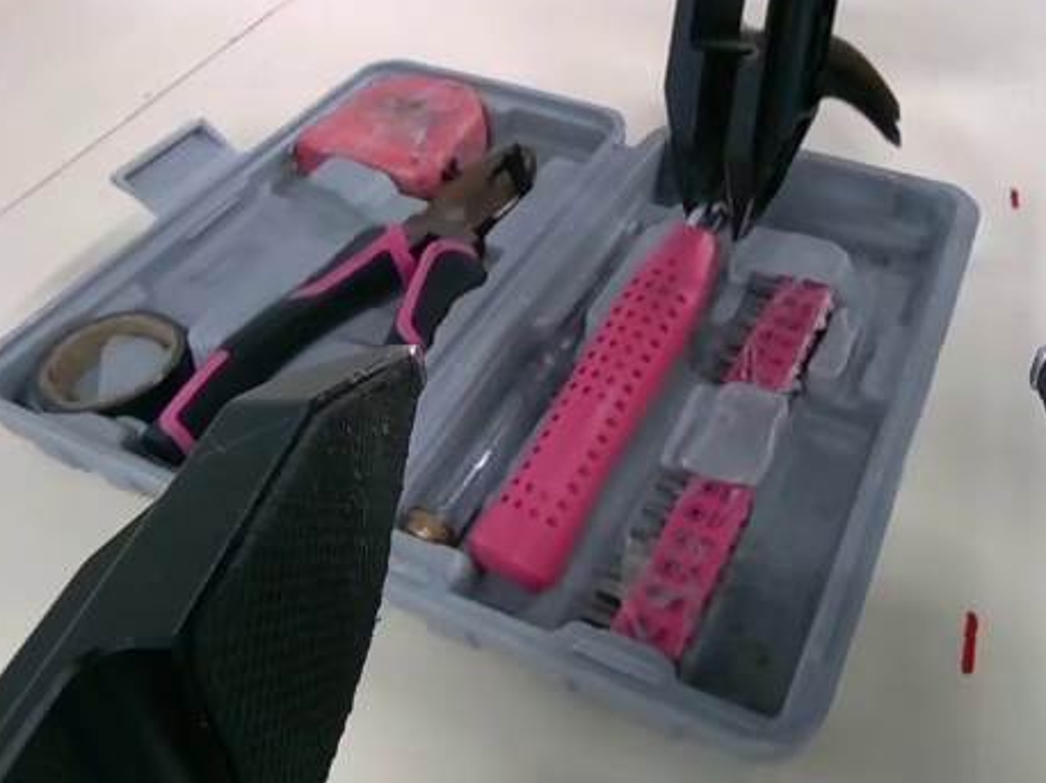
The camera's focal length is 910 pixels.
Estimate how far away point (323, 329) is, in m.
0.268
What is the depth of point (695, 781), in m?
0.185
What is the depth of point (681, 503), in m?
0.222
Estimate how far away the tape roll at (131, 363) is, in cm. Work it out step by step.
True size ≈ 4.2 cm
Endpoints: (41, 357), (191, 368)
Apparent size = √((191 − 41)² + (368 − 357)²) = 150 px
Depth = focal length × true size ÷ apparent size = 910 × 4.2 ÷ 150 = 25.5 cm
